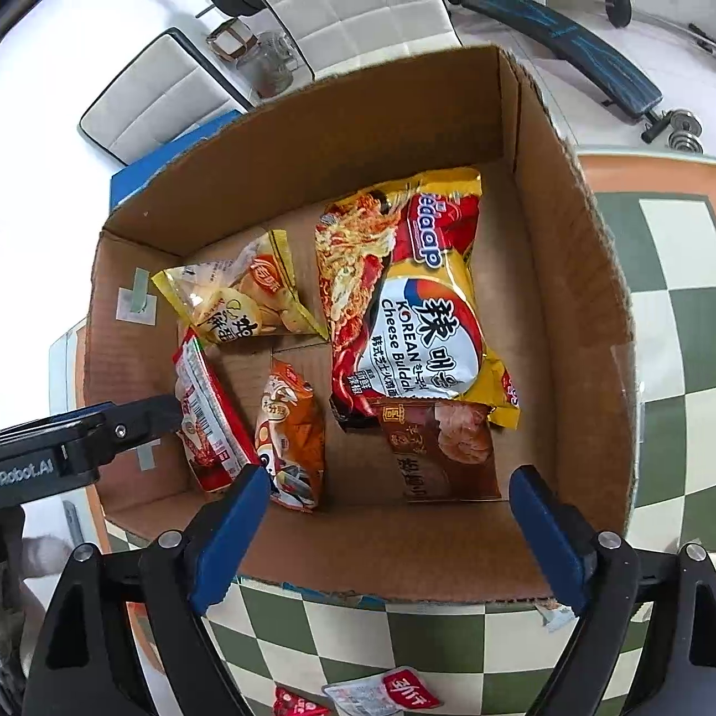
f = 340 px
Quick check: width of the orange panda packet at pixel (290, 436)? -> Looks like 4.7 cm.
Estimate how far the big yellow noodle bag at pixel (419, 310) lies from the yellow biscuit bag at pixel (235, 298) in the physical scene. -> They're about 12.0 cm apart.
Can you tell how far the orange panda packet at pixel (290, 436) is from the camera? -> Depth: 20.8 cm.
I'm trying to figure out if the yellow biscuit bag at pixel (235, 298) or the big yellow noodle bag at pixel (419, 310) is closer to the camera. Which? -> It looks like the big yellow noodle bag is nearer.
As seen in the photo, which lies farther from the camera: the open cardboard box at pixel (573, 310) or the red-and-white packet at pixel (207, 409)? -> My answer is the red-and-white packet.
